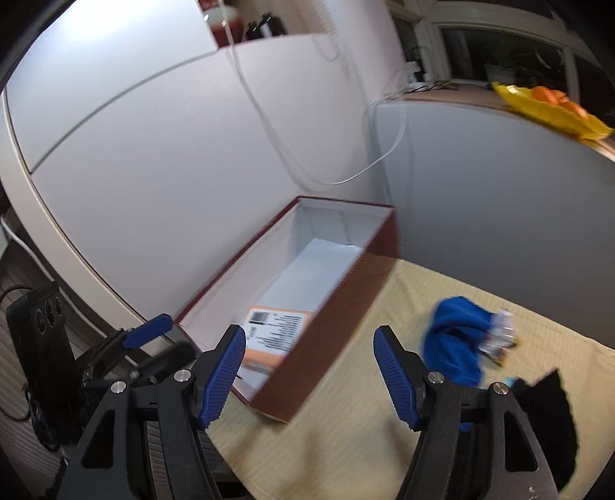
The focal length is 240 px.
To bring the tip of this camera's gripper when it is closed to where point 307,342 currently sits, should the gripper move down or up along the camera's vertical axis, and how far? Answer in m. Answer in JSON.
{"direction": "down", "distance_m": 0.037}

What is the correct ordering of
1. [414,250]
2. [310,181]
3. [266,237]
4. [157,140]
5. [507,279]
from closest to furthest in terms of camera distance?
[157,140] < [266,237] < [310,181] < [507,279] < [414,250]

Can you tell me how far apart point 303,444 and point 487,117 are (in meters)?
0.614

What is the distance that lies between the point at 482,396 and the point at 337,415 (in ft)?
0.733

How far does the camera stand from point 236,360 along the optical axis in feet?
0.326

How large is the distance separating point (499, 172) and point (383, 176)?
0.316 meters

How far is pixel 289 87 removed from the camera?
320mm

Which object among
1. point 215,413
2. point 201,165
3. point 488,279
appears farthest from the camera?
point 488,279

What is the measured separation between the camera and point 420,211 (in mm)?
587

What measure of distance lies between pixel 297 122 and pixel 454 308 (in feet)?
1.246

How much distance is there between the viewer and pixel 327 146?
42.9 centimetres

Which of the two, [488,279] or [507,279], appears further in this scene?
[488,279]

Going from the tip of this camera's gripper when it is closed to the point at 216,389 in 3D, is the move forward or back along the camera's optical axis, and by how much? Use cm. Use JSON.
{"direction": "back", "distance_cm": 5.6}

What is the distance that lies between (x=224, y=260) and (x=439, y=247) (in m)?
0.572

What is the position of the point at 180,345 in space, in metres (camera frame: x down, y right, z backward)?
(0.053, -0.088, -0.139)

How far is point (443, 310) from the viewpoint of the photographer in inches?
10.13

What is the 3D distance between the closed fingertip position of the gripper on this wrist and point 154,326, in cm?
16.7

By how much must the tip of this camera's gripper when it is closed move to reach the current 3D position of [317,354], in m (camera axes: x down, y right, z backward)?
(0.057, 0.007, -0.118)

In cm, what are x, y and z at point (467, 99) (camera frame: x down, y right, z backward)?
(-40.1, 37.6, -36.3)

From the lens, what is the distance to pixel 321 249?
457 mm

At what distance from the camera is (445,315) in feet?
0.805

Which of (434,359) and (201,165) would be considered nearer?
(434,359)

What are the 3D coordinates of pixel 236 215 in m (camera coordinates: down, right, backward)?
(-0.082, -0.115, -0.351)

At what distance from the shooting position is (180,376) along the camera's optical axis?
7.1cm

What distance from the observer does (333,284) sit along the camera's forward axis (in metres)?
0.390

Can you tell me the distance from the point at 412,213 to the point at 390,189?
90 millimetres

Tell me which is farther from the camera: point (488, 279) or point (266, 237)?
point (488, 279)
